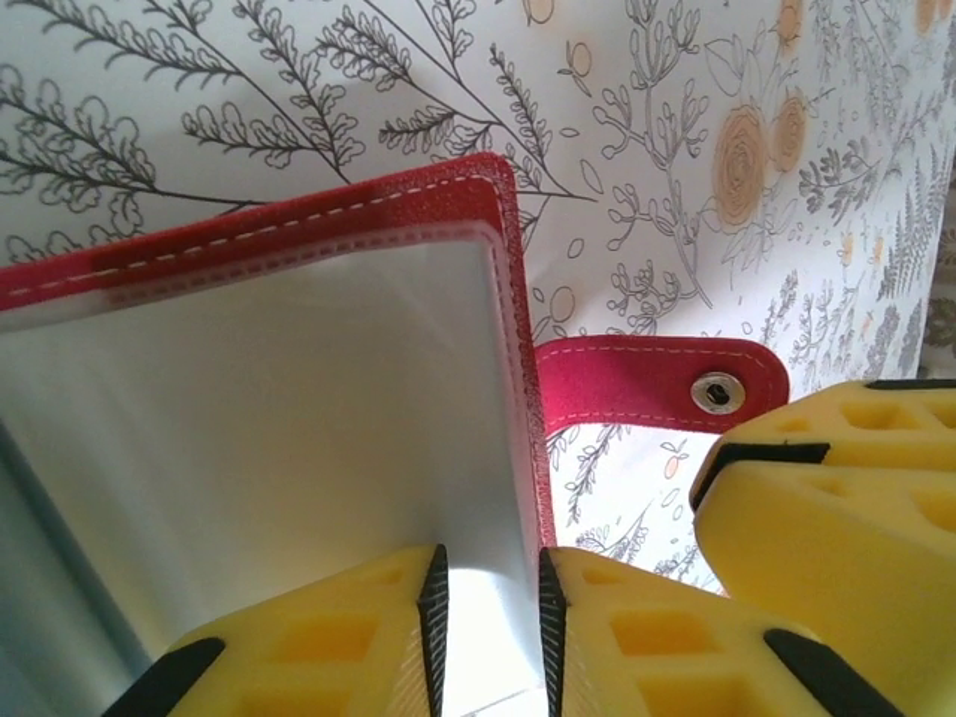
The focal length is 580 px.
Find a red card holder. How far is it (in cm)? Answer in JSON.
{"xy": [263, 399], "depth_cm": 8.5}
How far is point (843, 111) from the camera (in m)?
0.247
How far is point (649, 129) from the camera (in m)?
0.152
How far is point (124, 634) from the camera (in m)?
0.084
